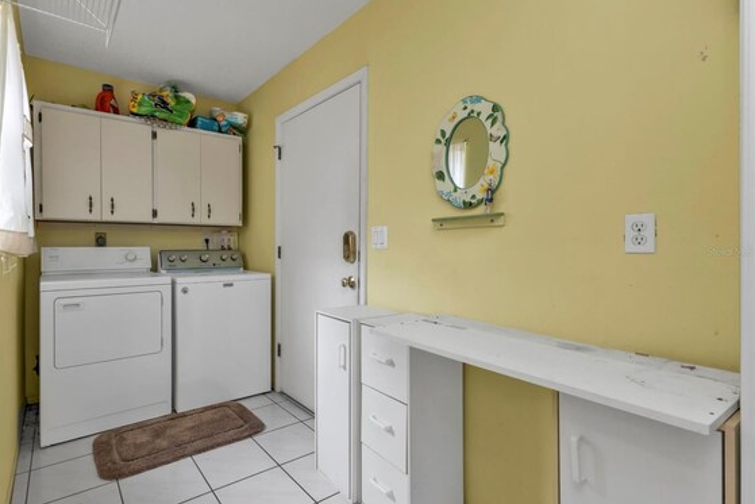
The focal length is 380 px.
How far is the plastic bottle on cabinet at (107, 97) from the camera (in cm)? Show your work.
Endpoints: (106, 83), (106, 113)
True size ≈ 23.0 cm
Apparent size = 113 - 83 = 30 px
Distance = focal length * true size / apparent size = 380 * 23.0 / 30 = 291.3 cm
